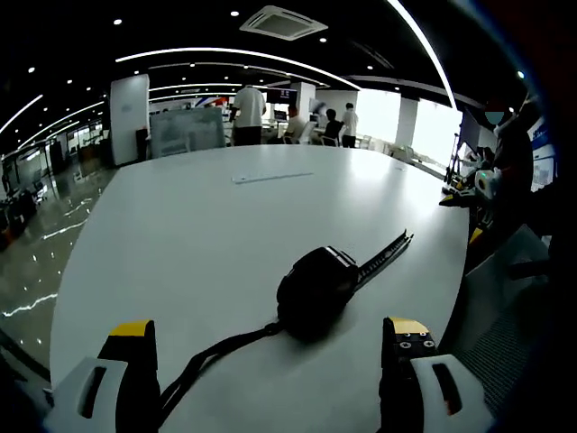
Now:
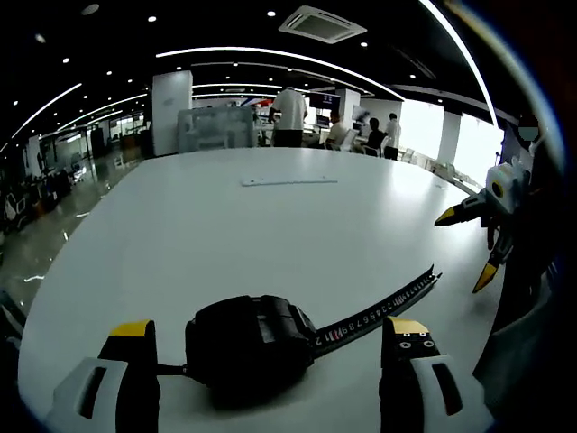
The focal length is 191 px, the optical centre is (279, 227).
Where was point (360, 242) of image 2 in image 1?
[346, 219]
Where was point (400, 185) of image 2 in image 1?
[365, 170]
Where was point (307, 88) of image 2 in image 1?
[263, 84]
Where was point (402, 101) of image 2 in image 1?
[358, 90]
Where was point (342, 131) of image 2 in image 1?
[300, 124]
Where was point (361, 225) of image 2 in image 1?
[343, 207]
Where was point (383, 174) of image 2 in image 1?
[349, 163]
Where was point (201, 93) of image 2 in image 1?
[157, 96]
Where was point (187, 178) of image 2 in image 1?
[174, 181]
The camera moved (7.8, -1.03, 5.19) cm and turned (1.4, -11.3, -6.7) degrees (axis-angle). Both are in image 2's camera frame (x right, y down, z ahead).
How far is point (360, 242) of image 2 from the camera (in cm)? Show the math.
In image 1: (346, 219)
Lens distortion: small
With the camera's turn undone = (346, 219) rotated by (-1.4, 11.3, 6.7) degrees = (392, 234)
Parallax in x = 392 - 360 = 32 px
Pixels from centre = 392 - 279 = 113 px
Depth = (focal length × move right - pixels from centre × move ahead) / parallax = (191 × 7.8 - 113 × 5.19) / 32 = (1489.8 - 586.47) / 32 = 903.33 / 32 = 28.2 cm
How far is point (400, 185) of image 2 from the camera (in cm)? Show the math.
In image 1: (365, 170)
Lens distortion: too large to triangulate
Estimated depth ≈ 57.1 cm
